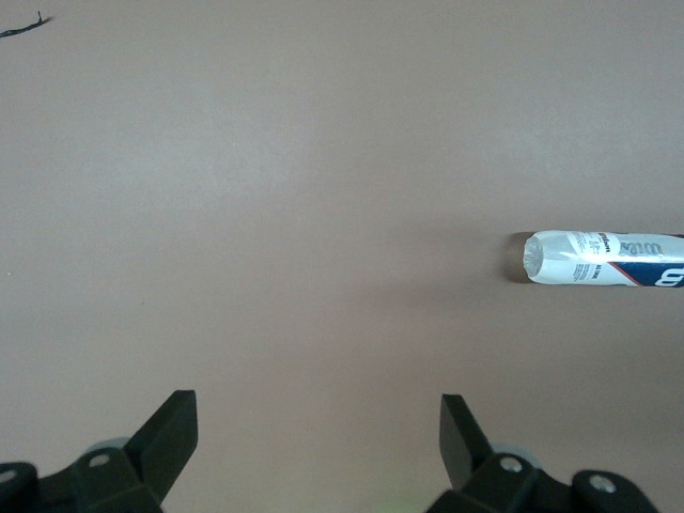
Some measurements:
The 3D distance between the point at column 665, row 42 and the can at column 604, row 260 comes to 32 centimeters.
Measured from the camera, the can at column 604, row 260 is 54 centimeters away.
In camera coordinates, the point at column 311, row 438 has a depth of 66 centimeters.
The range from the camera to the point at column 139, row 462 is 11 centimeters.
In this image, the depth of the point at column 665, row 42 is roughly 57 centimeters.
